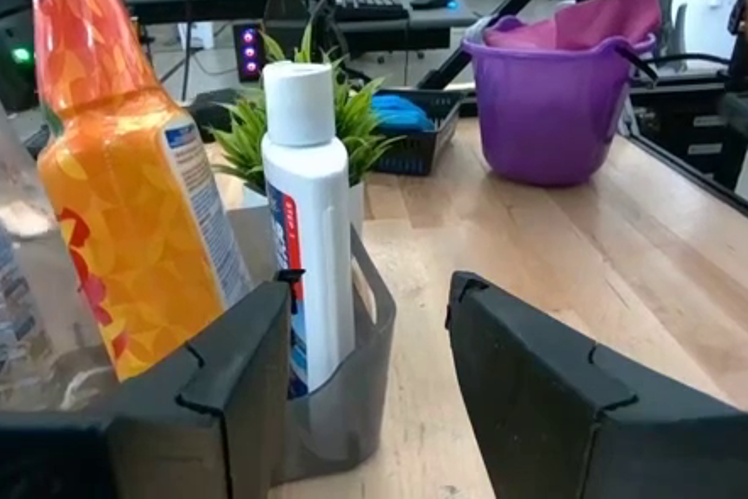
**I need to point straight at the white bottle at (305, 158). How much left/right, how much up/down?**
1.7 cm to the left; 0.0 cm up

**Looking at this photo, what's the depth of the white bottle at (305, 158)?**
20.4 cm

